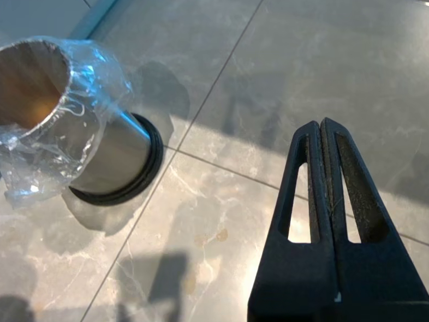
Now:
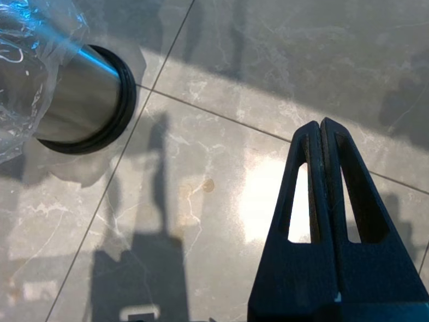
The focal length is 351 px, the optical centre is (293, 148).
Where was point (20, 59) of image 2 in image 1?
[82, 113]
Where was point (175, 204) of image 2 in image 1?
[190, 253]
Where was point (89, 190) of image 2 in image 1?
[112, 238]
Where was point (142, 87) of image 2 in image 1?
[169, 147]
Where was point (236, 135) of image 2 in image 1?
[249, 189]
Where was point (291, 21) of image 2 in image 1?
[299, 94]
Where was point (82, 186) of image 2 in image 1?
[106, 235]
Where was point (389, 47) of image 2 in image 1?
[384, 115]
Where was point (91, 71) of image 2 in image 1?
[129, 130]
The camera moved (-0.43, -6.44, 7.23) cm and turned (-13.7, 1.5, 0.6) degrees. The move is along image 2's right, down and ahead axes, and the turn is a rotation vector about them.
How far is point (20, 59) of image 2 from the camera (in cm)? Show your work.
Match in image 1: (82, 113)
Lens distortion: too large to triangulate
Estimated depth ≈ 43.0 cm
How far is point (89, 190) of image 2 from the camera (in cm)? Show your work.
Match in image 1: (112, 238)
Lens distortion: small
With the camera's turn undone = (112, 238) rotated by (13.7, -1.5, -0.6) degrees = (107, 155)
Shift in y = 155 - 190 = -35 px
Pixels from centre = 155 - 148 = 7 px
Depth = (focal length * move down - pixels from centre * move ahead) / shift = (351 * (-6.44) - 7 * 7.23) / (-35) = (-2260.44 - 50.61) / (-35) = -2311.05 / (-35) = 66.0 cm
